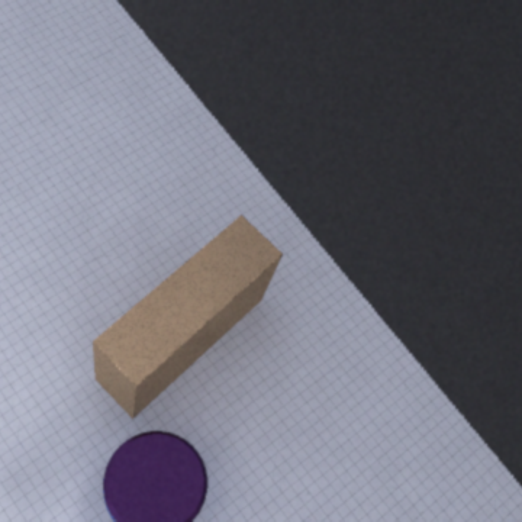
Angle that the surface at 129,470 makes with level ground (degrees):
0
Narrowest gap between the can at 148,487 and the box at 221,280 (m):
0.02
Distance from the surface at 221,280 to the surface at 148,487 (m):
0.18
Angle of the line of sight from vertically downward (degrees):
26
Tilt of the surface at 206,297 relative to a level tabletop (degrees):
0
